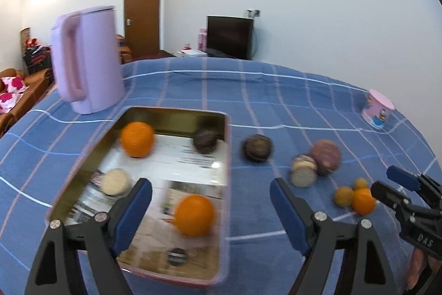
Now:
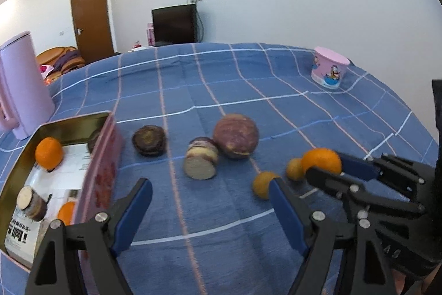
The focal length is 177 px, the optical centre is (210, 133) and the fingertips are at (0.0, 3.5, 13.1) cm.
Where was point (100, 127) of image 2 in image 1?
[204, 125]
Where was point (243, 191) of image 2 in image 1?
[327, 199]
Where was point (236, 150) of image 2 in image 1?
[328, 168]
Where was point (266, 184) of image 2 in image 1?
[347, 195]
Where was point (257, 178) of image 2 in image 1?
[337, 191]
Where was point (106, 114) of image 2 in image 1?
[221, 115]
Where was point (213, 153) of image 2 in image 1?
[315, 167]
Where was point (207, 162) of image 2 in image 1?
[313, 174]
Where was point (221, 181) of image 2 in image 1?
[313, 190]
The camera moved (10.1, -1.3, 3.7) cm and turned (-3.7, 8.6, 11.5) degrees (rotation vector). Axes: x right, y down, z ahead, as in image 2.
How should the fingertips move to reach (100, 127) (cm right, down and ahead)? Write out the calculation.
Match in image 1: (204, 125)
Lens distortion: too large to triangulate
Depth: about 20.4 cm
Right of the camera: about -14.7 cm
Down from the camera: about -0.8 cm
Offset = (right, down, depth) - fingertips = (-14.7, -0.8, 20.4) - (0.0, 3.5, 13.1) = (-14.7, -4.3, 7.3) cm
Between the fingers? no
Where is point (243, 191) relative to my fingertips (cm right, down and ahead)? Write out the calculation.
Match in image 1: (327, 199)
Lens distortion: too large to triangulate
Depth: about 16.4 cm
Right of the camera: about 3.3 cm
Down from the camera: about 5.6 cm
Offset = (right, down, depth) - fingertips = (3.3, 5.6, 16.4) - (0.0, 3.5, 13.1) = (3.3, 2.1, 3.3) cm
Between the fingers? no
